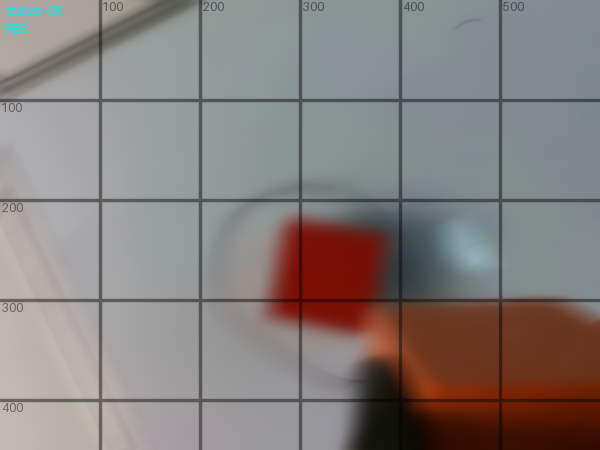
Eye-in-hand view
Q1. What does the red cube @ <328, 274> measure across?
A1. 0.049 meters

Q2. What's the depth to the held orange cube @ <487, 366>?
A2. 0.101 meters

